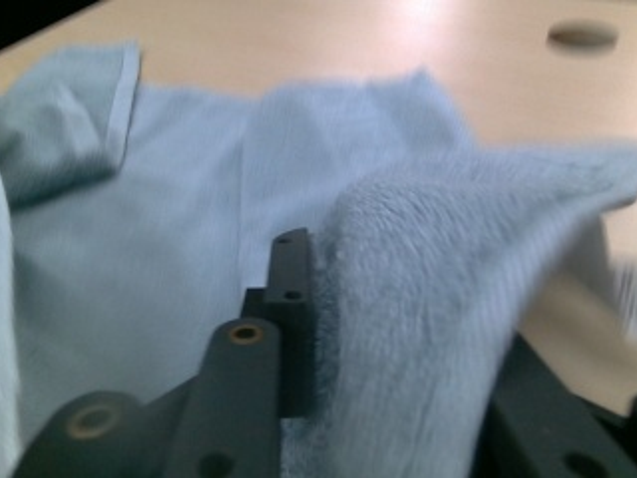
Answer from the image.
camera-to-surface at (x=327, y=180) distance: 8.8 inches
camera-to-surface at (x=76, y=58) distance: 14.6 inches
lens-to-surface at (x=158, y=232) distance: 9.0 inches
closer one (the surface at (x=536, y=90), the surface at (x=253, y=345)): The surface at (x=253, y=345)
